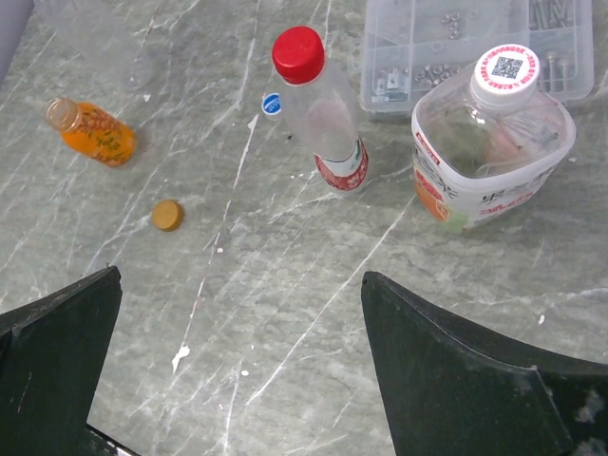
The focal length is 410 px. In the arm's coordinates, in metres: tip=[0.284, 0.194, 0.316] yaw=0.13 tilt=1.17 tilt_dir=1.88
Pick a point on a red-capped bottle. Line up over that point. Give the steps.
Red-capped bottle: pixel (324, 114)
Where the gripper would land: (363, 316)
Error right in the picture ≈ 0.008 m, ignoring height (the point only appears left of the landing spot because of the viewpoint)
Error up in the picture ≈ 0.135 m
Picture right, in the arm's axes = (cos(yaw), sin(yaw)) = (cos(0.13), sin(0.13)) = (0.992, 0.130)
Picture up, in the arm's axes = (-sin(yaw), cos(yaw)) = (-0.130, 0.992)
Move = error right · picture right + error up · picture up = 0.008 · (0.992, 0.130) + 0.135 · (-0.130, 0.992) = (-0.010, 0.135) m
New position = tip + move = (0.284, 0.194) + (-0.010, 0.135) = (0.274, 0.329) m
Distance to move = √((-0.010)² + 0.135²) = 0.135 m
Lined up to begin with (within 0.02 m)? 0.135 ≥ 0.02, so no
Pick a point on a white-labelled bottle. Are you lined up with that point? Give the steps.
White-labelled bottle: pixel (490, 142)
Where the gripper would land: (363, 316)
Error right in the picture ≈ 0.106 m
Error up in the picture ≈ 0.089 m
Picture right, in the arm's axes = (cos(yaw), sin(yaw)) = (cos(0.13), sin(0.13)) = (0.992, 0.130)
Picture up, in the arm's axes = (-sin(yaw), cos(yaw)) = (-0.130, 0.992)
Move = error right · picture right + error up · picture up = 0.106 · (0.992, 0.130) + 0.089 · (-0.130, 0.992) = (0.094, 0.102) m
New position = tip + move = (0.284, 0.194) + (0.094, 0.102) = (0.378, 0.296) m
Distance to move = √(0.094² + 0.102²) = 0.139 m
Lined up (within 0.02 m)? 0.139 ≥ 0.02, so no
